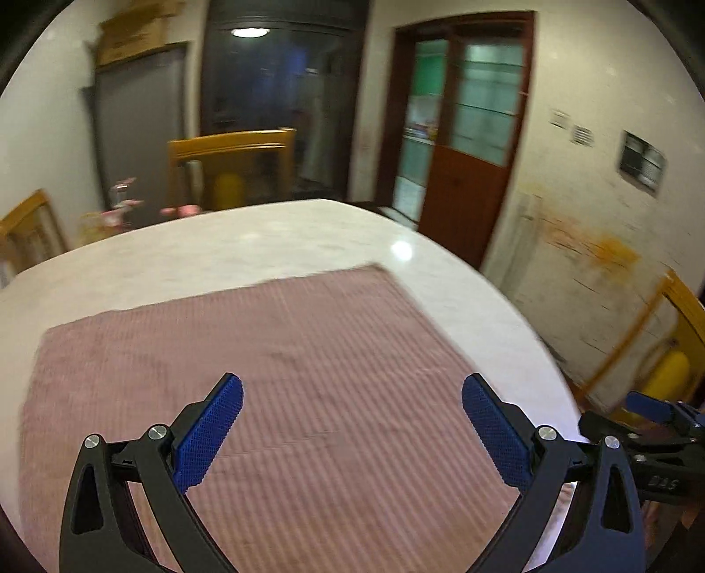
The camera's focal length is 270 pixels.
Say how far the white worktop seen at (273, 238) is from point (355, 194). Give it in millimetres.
Around 2535 millimetres.
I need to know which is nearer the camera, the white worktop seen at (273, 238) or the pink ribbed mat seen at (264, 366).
I'd say the pink ribbed mat.
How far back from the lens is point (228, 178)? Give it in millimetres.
Roughly 728 millimetres.
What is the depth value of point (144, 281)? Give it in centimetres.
The depth is 35.5 centimetres.
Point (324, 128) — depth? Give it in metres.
It's 2.449 metres away.
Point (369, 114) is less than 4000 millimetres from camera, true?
yes
